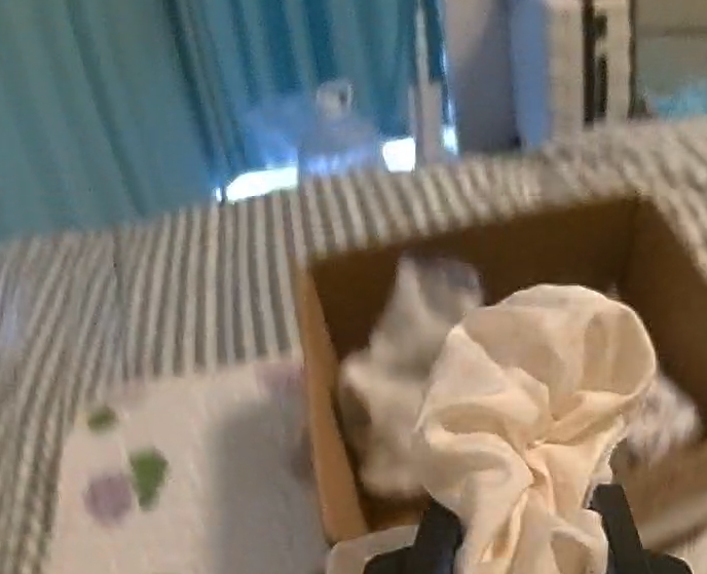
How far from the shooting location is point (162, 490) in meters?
0.407

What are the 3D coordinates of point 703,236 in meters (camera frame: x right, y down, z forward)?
(0.286, -0.047, 0.468)

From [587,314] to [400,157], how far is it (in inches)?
82.76

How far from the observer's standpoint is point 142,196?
1633 millimetres

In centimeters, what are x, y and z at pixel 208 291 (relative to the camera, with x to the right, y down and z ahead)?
(-13.2, 0.2, 56.3)

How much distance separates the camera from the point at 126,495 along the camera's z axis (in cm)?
40.8

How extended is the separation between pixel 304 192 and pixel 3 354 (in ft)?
1.157

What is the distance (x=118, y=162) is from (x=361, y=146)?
651mm

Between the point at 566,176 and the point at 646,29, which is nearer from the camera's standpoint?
the point at 566,176

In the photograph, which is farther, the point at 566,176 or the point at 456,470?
the point at 566,176

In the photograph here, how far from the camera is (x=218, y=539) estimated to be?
0.376m

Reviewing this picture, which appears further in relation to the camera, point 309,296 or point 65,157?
point 65,157

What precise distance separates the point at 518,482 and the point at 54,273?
26.50 inches

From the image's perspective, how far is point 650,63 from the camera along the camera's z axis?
65.63 inches

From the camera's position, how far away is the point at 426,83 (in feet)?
6.848

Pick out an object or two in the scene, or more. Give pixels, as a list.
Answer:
- cream lace-trimmed cloth (529,435)

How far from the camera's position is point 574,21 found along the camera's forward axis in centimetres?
159.8

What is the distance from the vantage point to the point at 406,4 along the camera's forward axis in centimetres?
202.8
